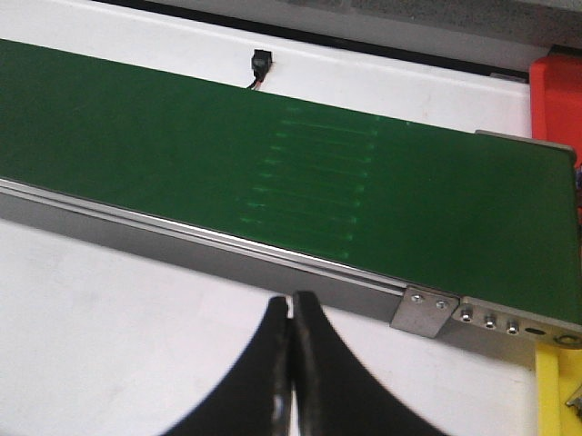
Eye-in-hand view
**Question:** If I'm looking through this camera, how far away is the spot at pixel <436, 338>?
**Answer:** about 33.3 cm

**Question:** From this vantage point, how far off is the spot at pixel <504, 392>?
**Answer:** about 31.2 cm

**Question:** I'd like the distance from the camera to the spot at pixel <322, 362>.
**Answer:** about 8.0 cm

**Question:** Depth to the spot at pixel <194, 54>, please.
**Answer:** about 52.6 cm

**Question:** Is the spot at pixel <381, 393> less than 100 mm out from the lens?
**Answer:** yes

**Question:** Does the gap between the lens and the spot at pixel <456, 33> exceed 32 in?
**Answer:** no

